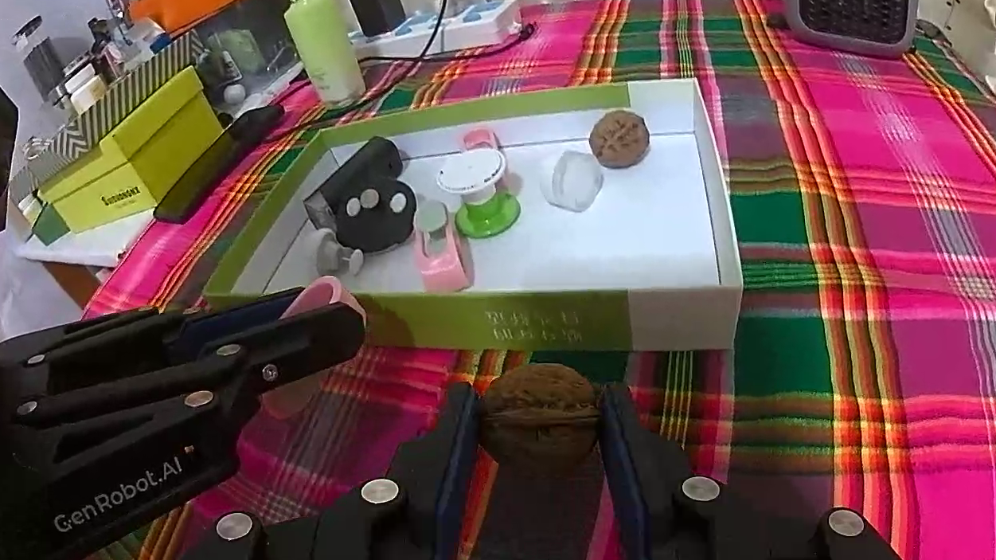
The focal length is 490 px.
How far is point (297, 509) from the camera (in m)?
0.158
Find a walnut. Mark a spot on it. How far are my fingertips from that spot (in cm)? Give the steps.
Where the fingertips would meet: pixel (537, 408), depth ≈ 12.9 cm
Walnut: pixel (540, 424), depth ≈ 10.6 cm
Ahead = object depth - fingertip depth = 10.6 - 12.9 = -2.3 cm
Right of the fingertips ≈ 0.0 cm
Down from the fingertips ≈ -0.3 cm
Straight-line distance = sqrt(ahead^2 + right^2 + down^2) = sqrt((-2.3)^2 + 0.0^2 + (-0.3)^2) = 2.3 cm
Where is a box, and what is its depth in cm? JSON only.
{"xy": [561, 326], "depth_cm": 16.9}
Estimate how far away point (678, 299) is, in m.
0.149
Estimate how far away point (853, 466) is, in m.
0.125
